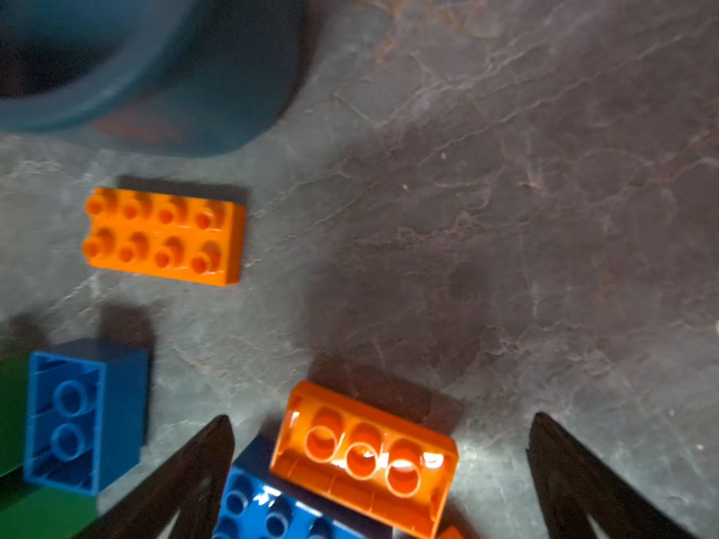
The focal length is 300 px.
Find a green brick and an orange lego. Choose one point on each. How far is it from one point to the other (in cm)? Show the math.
Green brick: pixel (33, 513), depth ≈ 11.9 cm
Orange lego: pixel (371, 461), depth ≈ 11.4 cm
Difference across the image ≈ 13.5 cm
Depth difference = 11.9 − 11.4 = 0.5 cm
Total distance = √(difference across the image² + depth difference²) = √(13.5² + 0.5²) = 13.5 cm
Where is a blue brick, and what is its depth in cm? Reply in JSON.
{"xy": [90, 375], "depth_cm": 12.1}
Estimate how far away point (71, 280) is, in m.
0.141
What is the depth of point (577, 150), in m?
0.111
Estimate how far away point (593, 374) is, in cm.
11.1
